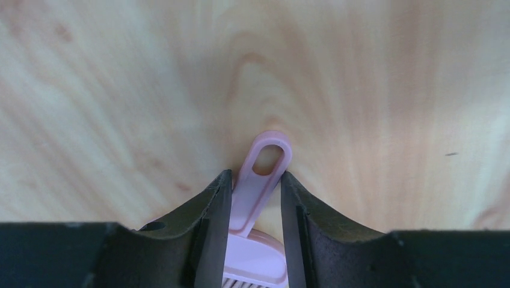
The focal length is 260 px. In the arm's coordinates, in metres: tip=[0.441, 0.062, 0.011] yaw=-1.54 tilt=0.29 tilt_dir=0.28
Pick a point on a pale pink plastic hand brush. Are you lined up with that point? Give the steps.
Pale pink plastic hand brush: pixel (252, 198)
Going straight down, the gripper lands at: (257, 176)
Offset right in the picture ≈ -0.002 m
Offset up in the picture ≈ -0.014 m
Picture right, in the arm's axes = (cos(yaw), sin(yaw)) = (cos(-1.54), sin(-1.54)) = (0.031, -1.000)
Picture up, in the arm's axes = (-sin(yaw), cos(yaw)) = (1.000, 0.031)
Move = offset right * picture right + offset up * picture up = -0.002 * (0.031, -1.000) + (-0.014) * (1.000, 0.031) = (-0.014, 0.002) m
Goal = tip + move = (0.441, 0.062) + (-0.014, 0.002) = (0.427, 0.064) m
Distance to move = sqrt((-0.014)^2 + 0.002^2) = 0.014 m
Lined up (within 0.02 m)? 0.014 < 0.02, so yes
